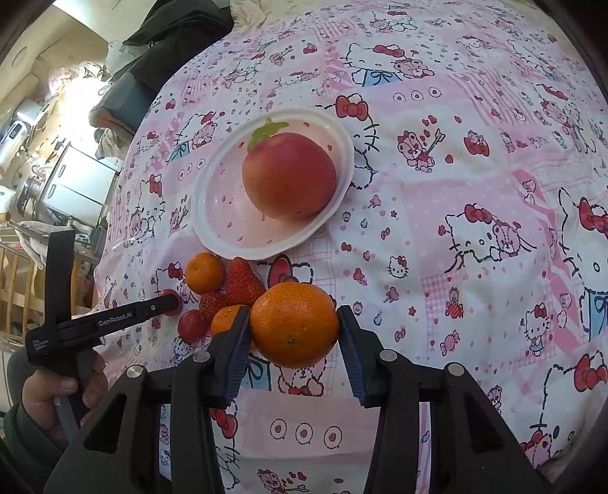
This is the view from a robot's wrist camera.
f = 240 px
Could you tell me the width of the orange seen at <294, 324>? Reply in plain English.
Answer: To grasp the orange seen at <294, 324>, the gripper must open about 4 cm.
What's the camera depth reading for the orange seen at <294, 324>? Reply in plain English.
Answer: The orange seen at <294, 324> sits 9 cm from the camera.
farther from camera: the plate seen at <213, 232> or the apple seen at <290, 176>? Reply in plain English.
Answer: Depth comparison of the plate seen at <213, 232> and the apple seen at <290, 176>: the farther is the plate.
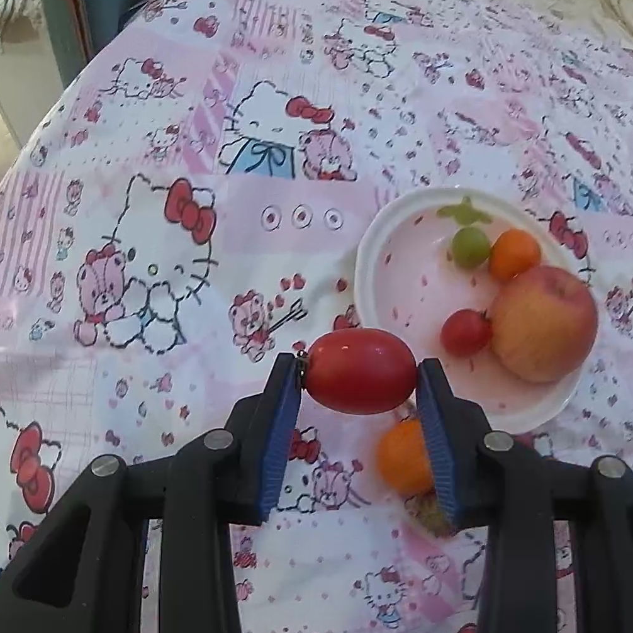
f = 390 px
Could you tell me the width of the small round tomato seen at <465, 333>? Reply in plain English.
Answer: To grasp the small round tomato seen at <465, 333>, the gripper must open about 4 cm.
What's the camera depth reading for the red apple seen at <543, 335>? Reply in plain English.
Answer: The red apple seen at <543, 335> sits 22 cm from the camera.
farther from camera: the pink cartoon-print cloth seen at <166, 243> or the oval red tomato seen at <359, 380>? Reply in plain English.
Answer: Depth comparison of the pink cartoon-print cloth seen at <166, 243> and the oval red tomato seen at <359, 380>: the farther is the pink cartoon-print cloth.
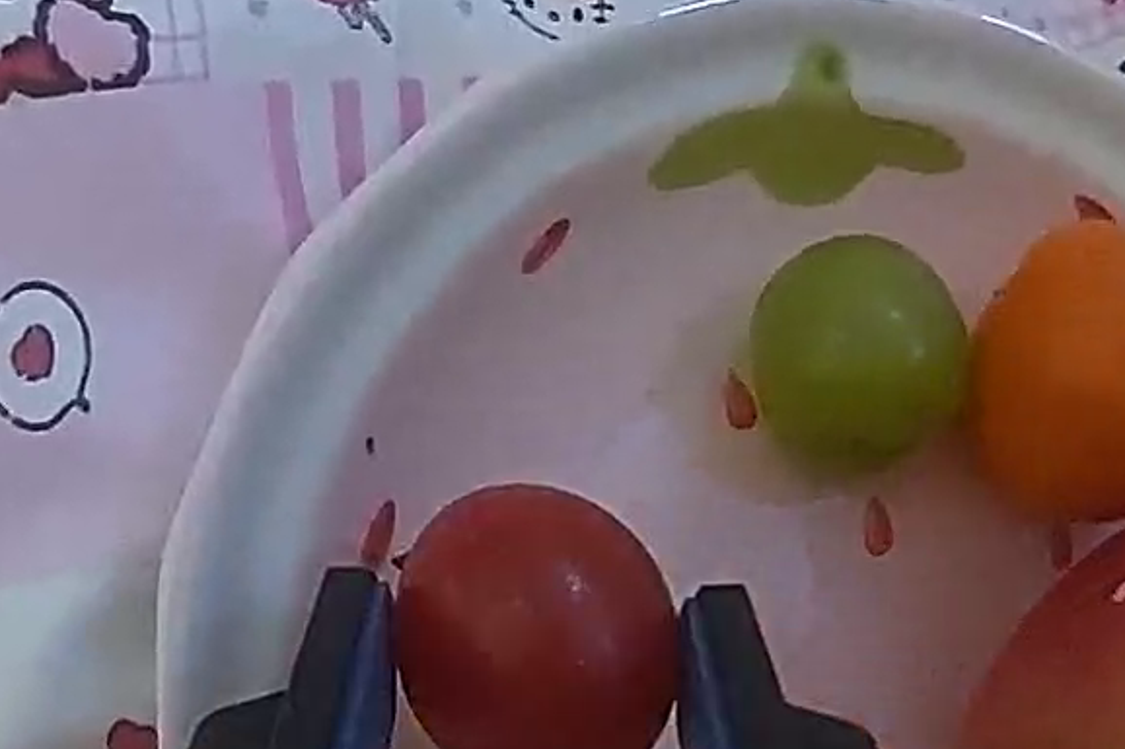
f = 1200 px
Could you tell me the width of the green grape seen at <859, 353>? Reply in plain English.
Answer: To grasp the green grape seen at <859, 353>, the gripper must open about 3 cm.
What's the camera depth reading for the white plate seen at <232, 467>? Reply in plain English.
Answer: The white plate seen at <232, 467> sits 13 cm from the camera.
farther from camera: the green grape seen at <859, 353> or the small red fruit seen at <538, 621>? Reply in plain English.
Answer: Depth comparison of the green grape seen at <859, 353> and the small red fruit seen at <538, 621>: the farther is the green grape.
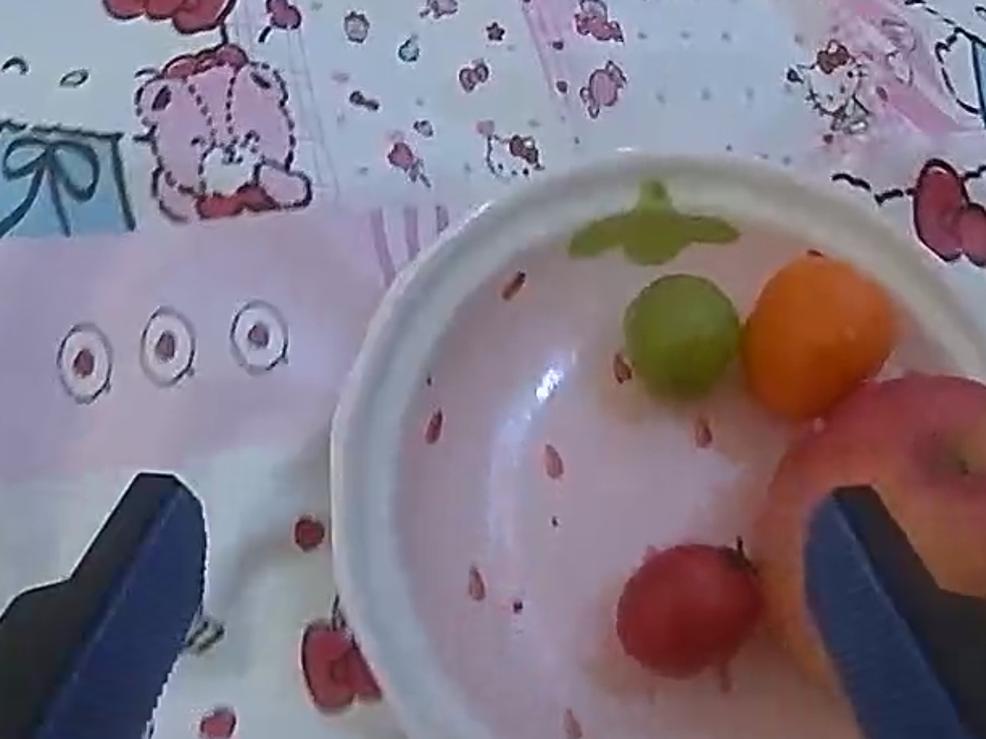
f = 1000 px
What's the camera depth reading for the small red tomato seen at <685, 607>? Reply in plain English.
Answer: The small red tomato seen at <685, 607> sits 21 cm from the camera.
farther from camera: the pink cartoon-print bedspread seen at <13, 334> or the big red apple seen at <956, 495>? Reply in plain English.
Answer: Depth comparison of the pink cartoon-print bedspread seen at <13, 334> and the big red apple seen at <956, 495>: the farther is the pink cartoon-print bedspread.
